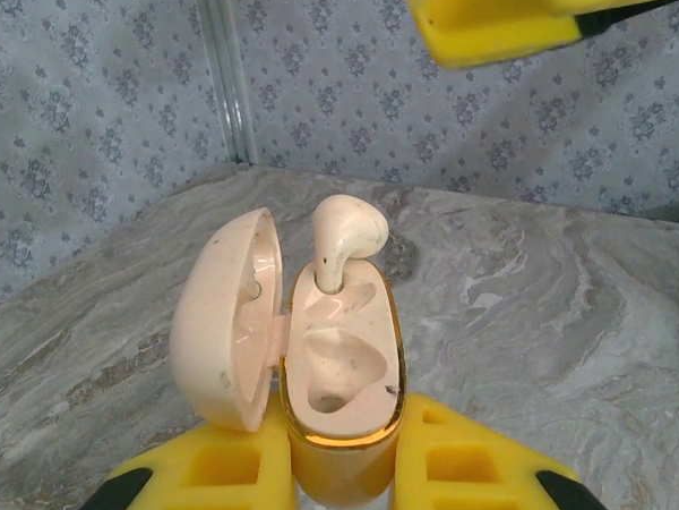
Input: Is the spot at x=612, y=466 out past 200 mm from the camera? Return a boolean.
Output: True
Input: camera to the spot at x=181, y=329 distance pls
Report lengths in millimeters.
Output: 71 mm.
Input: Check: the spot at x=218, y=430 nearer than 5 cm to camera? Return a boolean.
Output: False
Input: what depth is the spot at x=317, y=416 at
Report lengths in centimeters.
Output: 7.2 cm.
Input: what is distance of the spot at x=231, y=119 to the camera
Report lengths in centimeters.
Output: 81.4 cm.
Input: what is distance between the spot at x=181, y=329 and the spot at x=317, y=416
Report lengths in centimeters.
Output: 2.6 cm.
